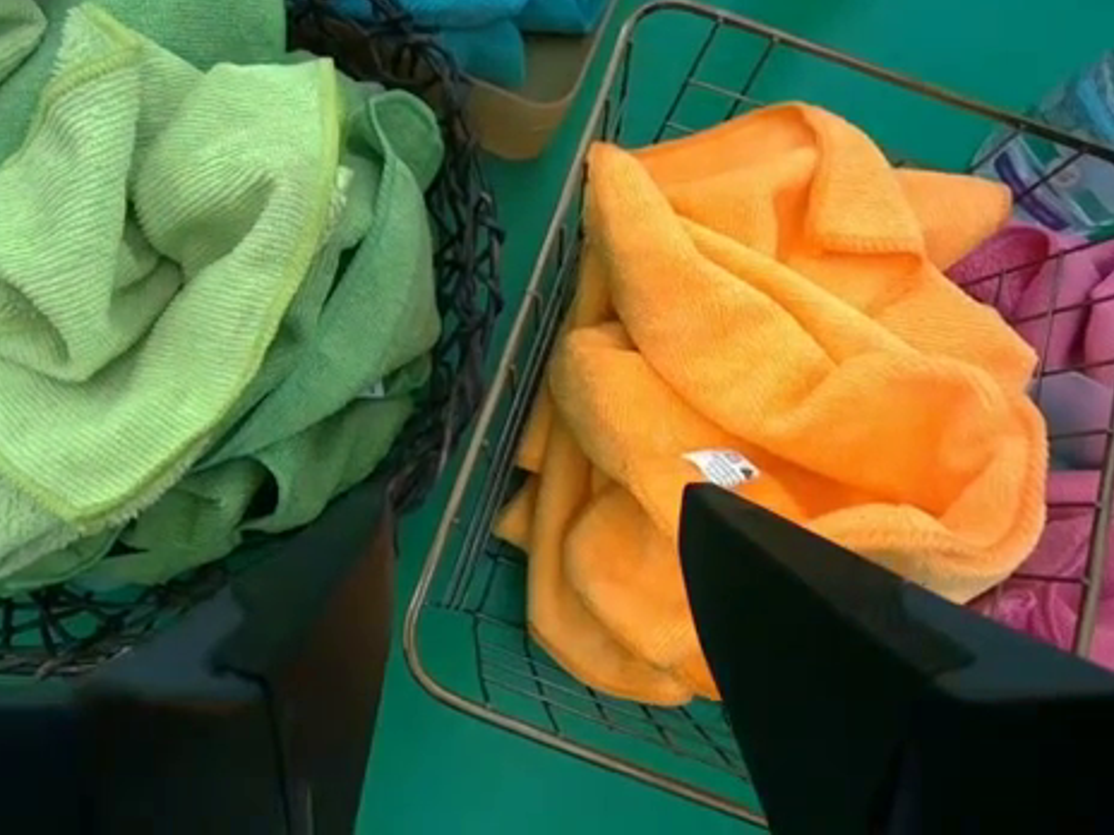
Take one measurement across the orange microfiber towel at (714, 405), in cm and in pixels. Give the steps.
Actual size ≈ 19.7 cm
Edges: (526, 437), (1033, 353)
Size in pixels = √((1033 - 526)² + (437 - 353)²) = 514 px
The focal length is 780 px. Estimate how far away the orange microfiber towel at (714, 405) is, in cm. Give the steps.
Distance from the camera = focal length × actual size / size in pixels = 780 × 19.7 / 514 = 29.9 cm
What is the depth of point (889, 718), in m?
0.062
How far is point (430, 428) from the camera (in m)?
0.320
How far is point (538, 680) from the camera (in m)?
0.364
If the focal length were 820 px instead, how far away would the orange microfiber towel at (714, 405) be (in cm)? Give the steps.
Distance from the camera = focal length × actual size / size in pixels = 820 × 19.7 / 514 = 31.4 cm
